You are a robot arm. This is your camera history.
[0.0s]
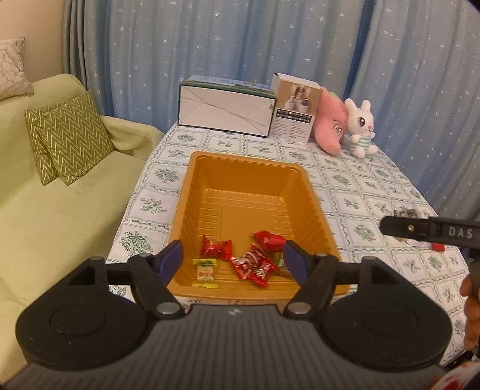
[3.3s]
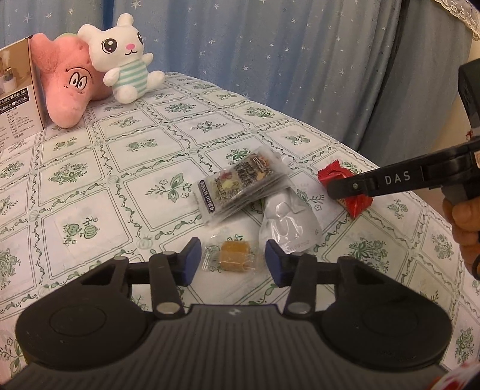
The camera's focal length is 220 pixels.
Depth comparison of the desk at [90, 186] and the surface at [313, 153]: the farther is the surface at [313, 153].
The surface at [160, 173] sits 22.8 centimetres from the camera.
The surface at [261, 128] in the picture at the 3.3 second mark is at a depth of 32.9 centimetres.
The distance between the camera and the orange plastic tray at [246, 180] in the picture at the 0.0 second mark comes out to 42.4 centimetres.
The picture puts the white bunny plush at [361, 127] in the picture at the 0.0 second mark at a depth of 60.9 centimetres.
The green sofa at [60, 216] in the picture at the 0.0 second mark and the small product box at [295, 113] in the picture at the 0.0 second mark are 93.2 centimetres apart.
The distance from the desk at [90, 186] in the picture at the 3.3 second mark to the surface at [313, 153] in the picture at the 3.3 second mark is 28.4 centimetres.
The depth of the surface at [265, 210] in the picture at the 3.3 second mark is 18.9 centimetres.
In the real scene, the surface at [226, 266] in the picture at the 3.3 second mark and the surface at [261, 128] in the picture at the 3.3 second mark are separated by 23.1 centimetres, point to point.
